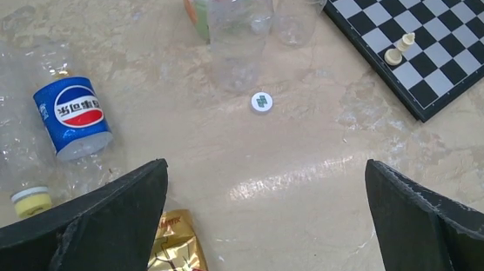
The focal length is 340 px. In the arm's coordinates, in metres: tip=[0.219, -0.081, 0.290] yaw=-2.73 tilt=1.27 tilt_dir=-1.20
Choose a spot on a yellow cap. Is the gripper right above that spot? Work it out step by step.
Yellow cap: at (32, 200)
Spot straight below the gripper: (240, 226)
Error right in the image ≈ -0.209 m
Error up in the image ≈ 0.016 m
Image right, in the arm's axes = (cos(yaw), sin(yaw)) = (cos(-2.73), sin(-2.73)) = (-0.916, -0.400)
Image up, in the arm's axes = (-sin(yaw), cos(yaw)) = (0.400, -0.916)
Move = error right · image right + error up · image up = -0.209 · (-0.916, -0.400) + 0.016 · (0.400, -0.916) = (0.198, 0.069) m
New position = tip + move = (0.219, -0.081) + (0.198, 0.069) = (0.417, -0.012) m
Length of the move = √(0.198² + 0.069²) = 0.210 m
Lined up (within 0.02 m)? 0.210 ≥ 0.02, so no
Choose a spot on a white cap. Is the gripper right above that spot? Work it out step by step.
White cap: at (262, 102)
Spot straight below the gripper: (240, 226)
Error right in the image ≈ 0.021 m
Error up in the image ≈ 0.158 m
Image right, in the arm's axes = (cos(yaw), sin(yaw)) = (cos(-2.73), sin(-2.73)) = (-0.916, -0.400)
Image up, in the arm's axes = (-sin(yaw), cos(yaw)) = (0.400, -0.916)
Move = error right · image right + error up · image up = 0.021 · (-0.916, -0.400) + 0.158 · (0.400, -0.916) = (0.044, -0.153) m
New position = tip + move = (0.219, -0.081) + (0.044, -0.153) = (0.263, -0.234) m
Length of the move = √(0.044² + (-0.153)²) = 0.159 m
Lined up (within 0.02 m)? 0.159 ≥ 0.02, so no
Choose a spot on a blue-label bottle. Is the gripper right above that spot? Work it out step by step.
Blue-label bottle: at (71, 117)
Spot straight below the gripper: (240, 226)
Error right in the image ≈ -0.189 m
Error up in the image ≈ 0.103 m
Image right, in the arm's axes = (cos(yaw), sin(yaw)) = (cos(-2.73), sin(-2.73)) = (-0.916, -0.400)
Image up, in the arm's axes = (-sin(yaw), cos(yaw)) = (0.400, -0.916)
Move = error right · image right + error up · image up = -0.189 · (-0.916, -0.400) + 0.103 · (0.400, -0.916) = (0.214, -0.019) m
New position = tip + move = (0.219, -0.081) + (0.214, -0.019) = (0.433, -0.100) m
Length of the move = √(0.214² + (-0.019)²) = 0.215 m
Lined up (within 0.02 m)? 0.215 ≥ 0.02, so no
